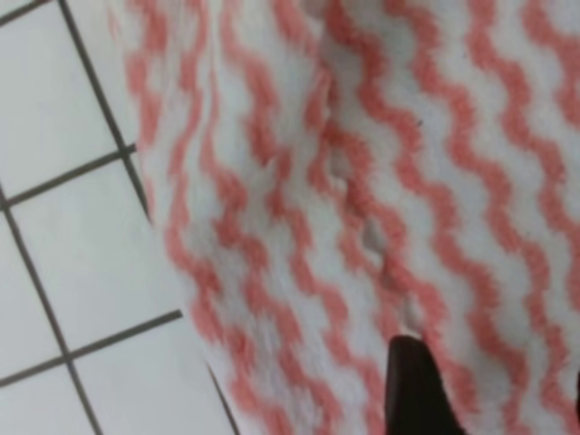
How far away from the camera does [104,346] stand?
0.17 m

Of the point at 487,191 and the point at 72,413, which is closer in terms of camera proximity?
the point at 487,191

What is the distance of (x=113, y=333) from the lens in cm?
17.0

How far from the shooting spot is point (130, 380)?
6.69 inches

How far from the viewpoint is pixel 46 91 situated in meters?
0.17

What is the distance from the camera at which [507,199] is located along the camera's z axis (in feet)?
0.48

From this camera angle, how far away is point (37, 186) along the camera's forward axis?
16.9 cm

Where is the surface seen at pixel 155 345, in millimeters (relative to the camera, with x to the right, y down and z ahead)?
(-38, 34, 168)

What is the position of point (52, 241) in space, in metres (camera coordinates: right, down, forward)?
(-0.070, 0.002, 0.170)

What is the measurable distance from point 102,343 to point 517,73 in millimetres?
141

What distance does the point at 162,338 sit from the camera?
167mm

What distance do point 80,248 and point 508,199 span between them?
0.407 feet

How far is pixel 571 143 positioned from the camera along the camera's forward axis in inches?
5.66

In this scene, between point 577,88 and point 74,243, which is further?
point 74,243

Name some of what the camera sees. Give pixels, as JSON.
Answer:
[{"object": "towel", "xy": [362, 181]}]

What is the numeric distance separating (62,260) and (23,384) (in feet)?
0.14
